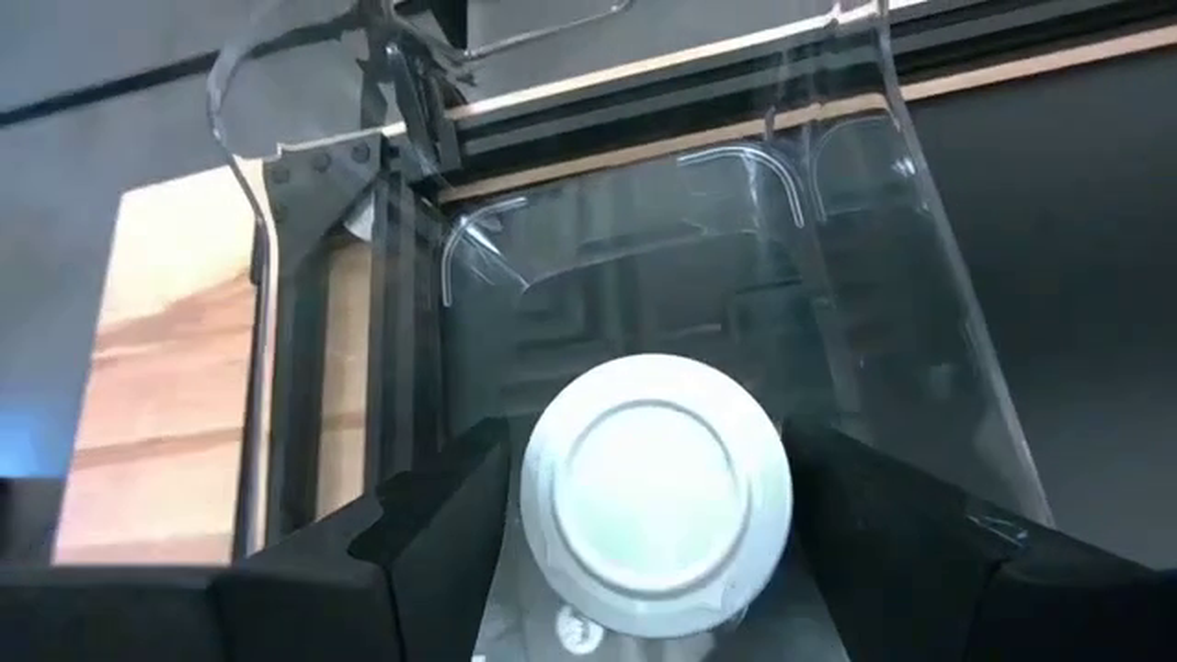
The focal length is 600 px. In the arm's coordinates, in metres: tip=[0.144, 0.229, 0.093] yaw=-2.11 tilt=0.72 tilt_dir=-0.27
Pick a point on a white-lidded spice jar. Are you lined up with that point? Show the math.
White-lidded spice jar: at (657, 488)
Going straight down, the gripper lands at: (648, 440)
Error right in the picture ≈ 0.004 m
Error up in the picture ≈ -0.011 m
Picture right, in the arm's axes = (cos(yaw), sin(yaw)) = (cos(-2.11), sin(-2.11)) = (-0.513, -0.858)
Picture up, in the arm's axes = (-sin(yaw), cos(yaw)) = (0.858, -0.513)
Move = error right × picture right + error up × picture up = 0.004 × (-0.513, -0.858) + (-0.011) × (0.858, -0.513) = (-0.011, 0.002) m
Target = tip + move = (0.144, 0.229) + (-0.011, 0.002) = (0.133, 0.231) m
Length of the move = √((-0.011)² + 0.002²) = 0.011 m
Lined up (within 0.02 m)? 0.011 < 0.02, so yes
